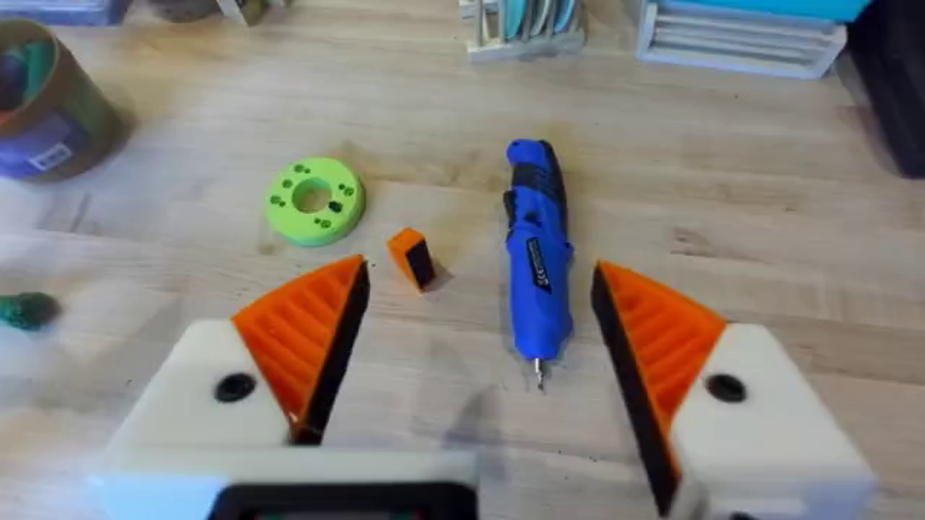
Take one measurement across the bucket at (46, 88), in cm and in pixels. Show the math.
True span ≈ 13.1 cm
Edges: (59, 41), (59, 179)
Span in pixels = 179 - 41 = 138 px
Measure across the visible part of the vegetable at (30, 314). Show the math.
True span ≈ 3.4 cm
Edges: (30, 292), (30, 331)
Span in pixels = 331 - 292 = 39 px
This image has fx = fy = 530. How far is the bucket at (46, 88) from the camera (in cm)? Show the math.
Distance from the camera = focal length · true span / span in pixels = 530 · 13.1 / 138 = 50.3 cm
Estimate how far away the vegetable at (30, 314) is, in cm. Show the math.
Distance from the camera = focal length · true span / span in pixels = 530 · 3.4 / 39 = 46.2 cm
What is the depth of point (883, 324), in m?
0.438
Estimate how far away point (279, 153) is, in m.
0.540
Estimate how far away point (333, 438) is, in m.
0.424
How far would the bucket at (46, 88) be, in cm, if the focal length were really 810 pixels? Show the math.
Distance from the camera = focal length · true span / span in pixels = 810 · 13.1 / 138 = 76.9 cm
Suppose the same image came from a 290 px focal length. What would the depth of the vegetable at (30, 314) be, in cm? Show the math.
Distance from the camera = focal length · true span / span in pixels = 290 · 3.4 / 39 = 25.3 cm
